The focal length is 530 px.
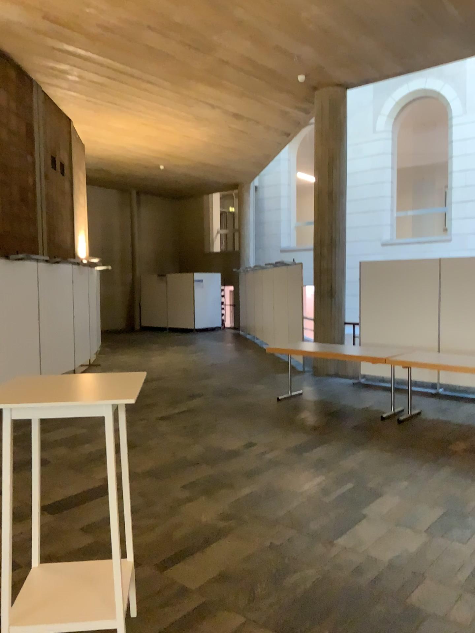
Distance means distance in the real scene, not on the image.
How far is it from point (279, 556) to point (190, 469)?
59.9 inches

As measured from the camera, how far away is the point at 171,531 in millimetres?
3350

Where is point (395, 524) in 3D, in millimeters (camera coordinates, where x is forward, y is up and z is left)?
(3443, -1400, -1039)

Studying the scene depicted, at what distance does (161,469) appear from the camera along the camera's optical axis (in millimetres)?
4453

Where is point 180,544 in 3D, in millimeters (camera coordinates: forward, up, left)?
(3191, -1417, 338)

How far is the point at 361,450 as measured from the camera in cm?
490

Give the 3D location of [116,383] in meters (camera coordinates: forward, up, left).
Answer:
(2.24, -0.31, 0.51)

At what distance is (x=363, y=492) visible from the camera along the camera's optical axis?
3.95m

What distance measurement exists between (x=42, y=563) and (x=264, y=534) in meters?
1.33

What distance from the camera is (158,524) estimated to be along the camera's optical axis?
136 inches

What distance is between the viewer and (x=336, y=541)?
322 cm

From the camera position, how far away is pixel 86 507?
3723mm

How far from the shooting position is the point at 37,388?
7.05 feet

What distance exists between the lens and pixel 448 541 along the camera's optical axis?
323cm
